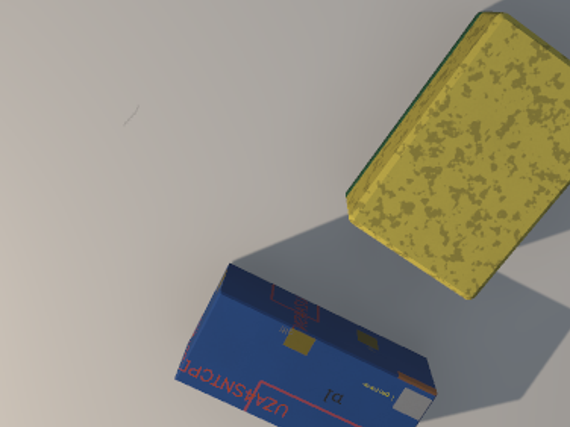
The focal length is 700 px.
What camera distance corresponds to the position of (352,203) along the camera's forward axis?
0.258 meters

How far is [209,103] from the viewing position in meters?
0.275

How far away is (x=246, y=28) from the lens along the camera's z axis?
26.6cm

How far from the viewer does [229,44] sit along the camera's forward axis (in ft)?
0.878

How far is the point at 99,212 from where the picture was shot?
29.0 centimetres

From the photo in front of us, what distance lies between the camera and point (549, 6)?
259 mm

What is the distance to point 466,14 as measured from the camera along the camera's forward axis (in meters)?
0.261

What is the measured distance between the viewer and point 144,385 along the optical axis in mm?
312

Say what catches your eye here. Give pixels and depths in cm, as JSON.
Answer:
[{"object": "sponge", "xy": [482, 153], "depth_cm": 24.1}, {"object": "box", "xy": [306, 370], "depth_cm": 27.2}]
